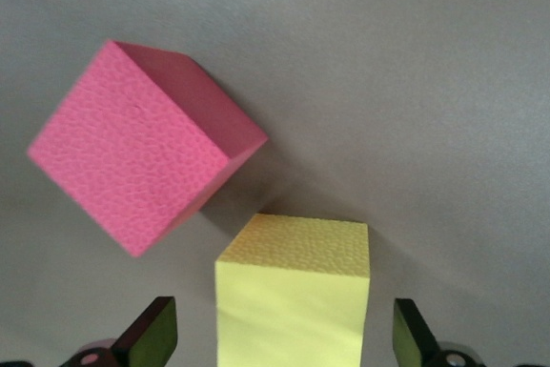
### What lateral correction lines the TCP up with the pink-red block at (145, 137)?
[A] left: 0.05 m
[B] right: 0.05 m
A

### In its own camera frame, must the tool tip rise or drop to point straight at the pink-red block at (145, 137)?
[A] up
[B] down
A

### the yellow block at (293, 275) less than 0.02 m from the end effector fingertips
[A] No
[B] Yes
A

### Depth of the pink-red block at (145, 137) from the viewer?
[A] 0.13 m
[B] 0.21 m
A

